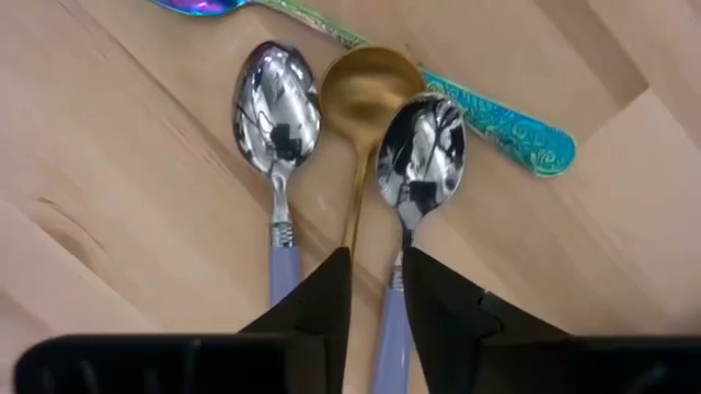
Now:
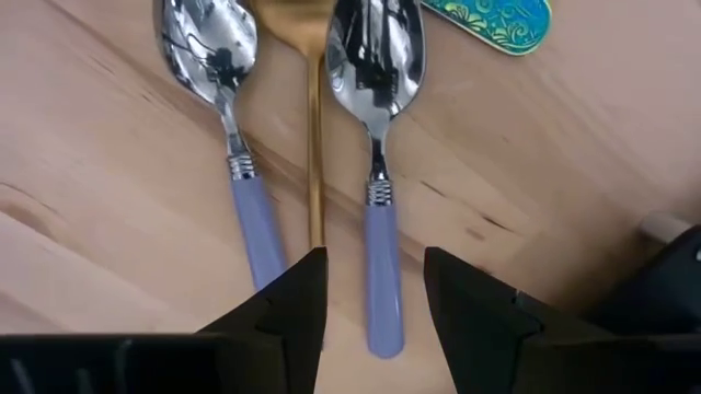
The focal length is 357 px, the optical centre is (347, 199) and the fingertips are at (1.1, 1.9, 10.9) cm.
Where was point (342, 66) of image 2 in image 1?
[389, 174]
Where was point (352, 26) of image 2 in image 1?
[403, 147]
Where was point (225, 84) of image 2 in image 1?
[280, 159]
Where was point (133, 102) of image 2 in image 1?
[196, 163]
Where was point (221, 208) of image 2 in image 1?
[255, 268]
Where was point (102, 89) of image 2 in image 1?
[172, 145]
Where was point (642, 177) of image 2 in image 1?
[643, 297]
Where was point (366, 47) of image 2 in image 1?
[413, 164]
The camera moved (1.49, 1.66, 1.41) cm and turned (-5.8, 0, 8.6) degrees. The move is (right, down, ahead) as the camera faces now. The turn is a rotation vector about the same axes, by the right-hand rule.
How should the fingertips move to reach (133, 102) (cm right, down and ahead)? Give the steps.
Same point in image 1: (196, 163)
Lens distortion: small
Without the rotation = (196, 163) rotated by (5.8, 0, -8.6) degrees = (188, 150)
Parallax in x = 188 - 133 = 55 px
Pixels from centre = 188 - 347 = -159 px
Depth = (focal length × move right - pixels from centre × move ahead) / parallax = (357 × 1.49 - (-159) × 1.41) / 55 = (531.93 - (-224.19)) / 55 = 756.12 / 55 = 13.7 cm
Right of the camera = (x - centre x) × depth / focal length = (133 - 347) × 13.7 / 357 = -8.2 cm
Down from the camera = (y - centre y) × depth / focal length = (102 - 199) × 13.7 / 357 = -3.7 cm
Offset = (right, down, depth) - fingertips = (-8.2, -3.7, 13.7) - (1.1, 1.9, 10.9) = (-9.3, -5.6, 2.8) cm
Between the fingers? no
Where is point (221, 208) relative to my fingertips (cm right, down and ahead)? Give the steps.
Same point in image 1: (255, 268)
Lens distortion: small
Without the rotation = (255, 268) rotated by (5.8, 0, -8.6) degrees = (265, 244)
Parallax in x = 265 - 221 = 44 px
Pixels from centre = 265 - 347 = -82 px
Depth = (focal length × move right - pixels from centre × move ahead) / parallax = (357 × 1.49 - (-82) × 1.41) / 44 = (531.93 - (-115.62)) / 44 = 647.55 / 44 = 14.7 cm
Right of the camera = (x - centre x) × depth / focal length = (221 - 347) × 14.7 / 357 = -5.2 cm
Down from the camera = (y - centre y) × depth / focal length = (208 - 199) × 14.7 / 357 = 0.4 cm
Offset = (right, down, depth) - fingertips = (-5.2, 0.4, 14.7) - (1.1, 1.9, 10.9) = (-6.3, -1.5, 3.8) cm
Between the fingers? no
